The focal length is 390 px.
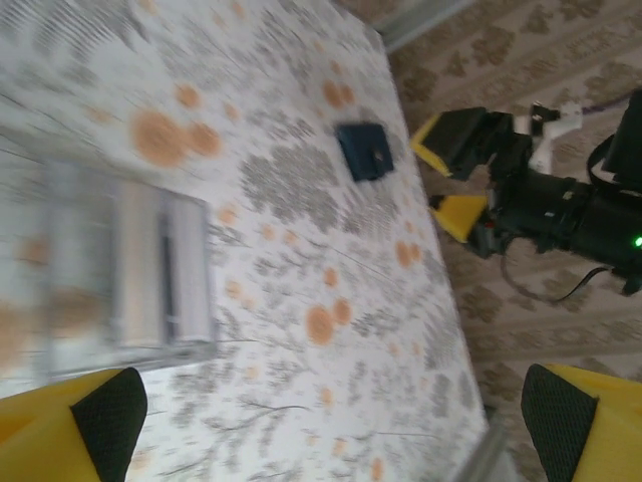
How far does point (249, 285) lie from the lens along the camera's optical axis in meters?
0.331

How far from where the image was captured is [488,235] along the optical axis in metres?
0.361

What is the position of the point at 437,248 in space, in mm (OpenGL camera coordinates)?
(191, -12, -659)

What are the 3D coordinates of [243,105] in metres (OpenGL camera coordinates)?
(-0.079, 0.132, -0.380)

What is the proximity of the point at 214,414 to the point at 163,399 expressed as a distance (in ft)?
0.137

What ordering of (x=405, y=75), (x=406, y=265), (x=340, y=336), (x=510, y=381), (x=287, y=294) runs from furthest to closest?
(x=405, y=75), (x=510, y=381), (x=406, y=265), (x=340, y=336), (x=287, y=294)

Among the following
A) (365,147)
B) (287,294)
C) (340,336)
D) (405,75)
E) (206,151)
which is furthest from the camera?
(405,75)

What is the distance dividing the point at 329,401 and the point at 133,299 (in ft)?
0.788

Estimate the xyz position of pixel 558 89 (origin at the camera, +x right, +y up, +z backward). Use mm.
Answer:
(361, 234, -597)

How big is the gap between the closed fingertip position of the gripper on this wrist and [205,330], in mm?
150

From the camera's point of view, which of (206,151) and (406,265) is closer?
(206,151)

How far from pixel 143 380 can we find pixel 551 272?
610 mm

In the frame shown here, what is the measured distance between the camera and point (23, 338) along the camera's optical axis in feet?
0.673

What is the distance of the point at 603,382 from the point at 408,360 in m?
0.443

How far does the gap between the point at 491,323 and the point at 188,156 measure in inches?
23.21

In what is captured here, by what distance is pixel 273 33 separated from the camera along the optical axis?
1.470ft

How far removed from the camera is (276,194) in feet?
1.261

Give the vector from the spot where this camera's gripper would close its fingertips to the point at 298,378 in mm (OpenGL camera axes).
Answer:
(-25, -87, -254)

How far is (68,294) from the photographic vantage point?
8.90 inches

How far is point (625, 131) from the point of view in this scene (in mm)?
271

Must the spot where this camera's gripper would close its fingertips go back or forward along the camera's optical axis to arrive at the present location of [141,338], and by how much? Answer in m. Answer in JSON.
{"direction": "forward", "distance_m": 0.094}

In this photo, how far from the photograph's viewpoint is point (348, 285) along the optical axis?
43.9 cm

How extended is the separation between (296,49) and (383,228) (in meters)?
0.252

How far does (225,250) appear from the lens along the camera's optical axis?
321 millimetres

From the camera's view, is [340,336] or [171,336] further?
[340,336]

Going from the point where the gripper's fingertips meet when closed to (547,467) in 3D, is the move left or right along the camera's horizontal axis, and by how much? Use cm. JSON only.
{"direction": "right", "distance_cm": 4.7}

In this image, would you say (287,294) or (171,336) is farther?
(287,294)
